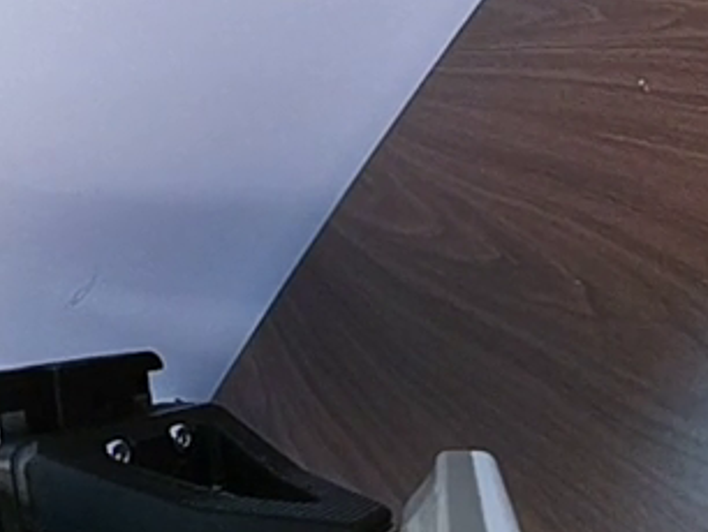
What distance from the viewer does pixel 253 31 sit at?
2.236 feet

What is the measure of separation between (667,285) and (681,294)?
0.038 feet

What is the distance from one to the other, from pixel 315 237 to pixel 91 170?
0.686ft

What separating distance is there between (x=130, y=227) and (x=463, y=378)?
37.8cm

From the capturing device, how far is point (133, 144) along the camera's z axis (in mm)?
671

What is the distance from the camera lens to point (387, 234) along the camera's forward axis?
0.593 meters

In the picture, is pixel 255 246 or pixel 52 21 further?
pixel 255 246

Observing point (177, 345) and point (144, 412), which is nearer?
point (144, 412)

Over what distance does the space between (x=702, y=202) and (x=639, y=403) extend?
10.8cm

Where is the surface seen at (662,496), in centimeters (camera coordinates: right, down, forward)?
(12.6, 9.5, 29.6)

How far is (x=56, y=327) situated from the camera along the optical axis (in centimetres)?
68.7

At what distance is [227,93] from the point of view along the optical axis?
68.9 centimetres

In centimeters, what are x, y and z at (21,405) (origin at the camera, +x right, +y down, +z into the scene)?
(-8.2, 3.3, 18.0)

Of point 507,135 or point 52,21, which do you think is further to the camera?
point 52,21

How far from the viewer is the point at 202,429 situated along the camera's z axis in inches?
7.61

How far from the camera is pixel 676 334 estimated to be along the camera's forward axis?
33.4 cm

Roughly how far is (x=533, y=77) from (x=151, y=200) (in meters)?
0.349

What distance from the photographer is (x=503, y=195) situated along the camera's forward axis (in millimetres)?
502

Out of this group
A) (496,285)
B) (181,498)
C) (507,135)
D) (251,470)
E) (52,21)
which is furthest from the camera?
(52,21)

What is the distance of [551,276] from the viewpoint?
16.62 inches

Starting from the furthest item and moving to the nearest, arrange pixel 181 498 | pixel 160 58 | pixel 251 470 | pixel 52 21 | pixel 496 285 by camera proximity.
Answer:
pixel 160 58 > pixel 52 21 > pixel 496 285 > pixel 251 470 > pixel 181 498

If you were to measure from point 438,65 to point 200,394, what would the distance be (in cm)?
38.5

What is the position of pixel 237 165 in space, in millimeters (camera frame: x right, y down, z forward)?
(-107, -91, 708)
